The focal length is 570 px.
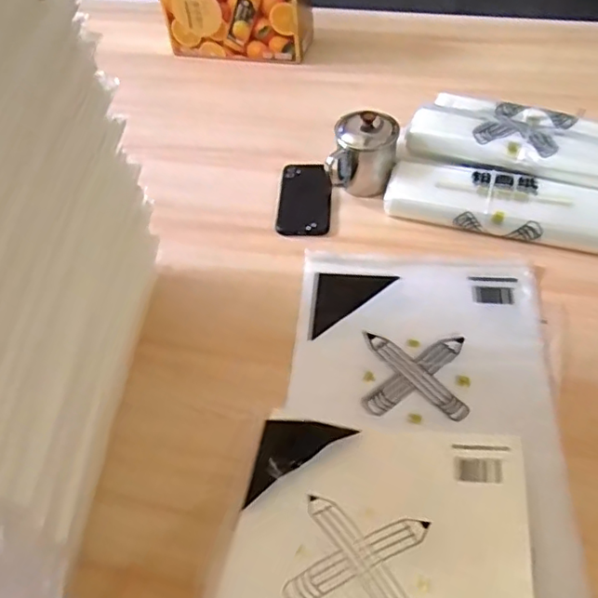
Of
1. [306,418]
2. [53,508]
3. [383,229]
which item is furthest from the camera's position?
[383,229]

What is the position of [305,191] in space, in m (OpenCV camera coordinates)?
(0.010, -0.157, 0.827)

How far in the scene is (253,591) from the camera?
44.3 centimetres

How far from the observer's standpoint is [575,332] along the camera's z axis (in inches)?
26.32

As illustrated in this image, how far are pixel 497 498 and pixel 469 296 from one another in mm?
261

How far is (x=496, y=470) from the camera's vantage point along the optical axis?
0.54 m

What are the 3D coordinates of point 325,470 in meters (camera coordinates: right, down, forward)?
(0.026, 0.163, 0.543)

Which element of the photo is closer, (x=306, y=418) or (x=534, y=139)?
(x=306, y=418)

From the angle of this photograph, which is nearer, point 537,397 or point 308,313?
point 537,397

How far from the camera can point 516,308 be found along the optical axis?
0.68 meters

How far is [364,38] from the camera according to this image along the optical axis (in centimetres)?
108.7

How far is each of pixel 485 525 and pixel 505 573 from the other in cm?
4.3

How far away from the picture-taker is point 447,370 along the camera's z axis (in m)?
0.64

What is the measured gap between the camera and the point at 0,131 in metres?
0.35

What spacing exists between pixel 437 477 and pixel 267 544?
0.563 ft

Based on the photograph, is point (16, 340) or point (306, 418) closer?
point (16, 340)

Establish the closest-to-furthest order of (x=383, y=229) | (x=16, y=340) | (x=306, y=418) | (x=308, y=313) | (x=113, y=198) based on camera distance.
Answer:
1. (x=16, y=340)
2. (x=113, y=198)
3. (x=306, y=418)
4. (x=308, y=313)
5. (x=383, y=229)

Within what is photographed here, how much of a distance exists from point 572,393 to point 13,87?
612 mm

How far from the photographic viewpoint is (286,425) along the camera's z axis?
1.966 feet

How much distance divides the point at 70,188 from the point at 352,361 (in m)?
0.35

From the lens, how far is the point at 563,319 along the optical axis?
666mm

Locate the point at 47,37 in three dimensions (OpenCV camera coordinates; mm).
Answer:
(-173, -180, 393)

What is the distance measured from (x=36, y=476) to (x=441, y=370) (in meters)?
0.42
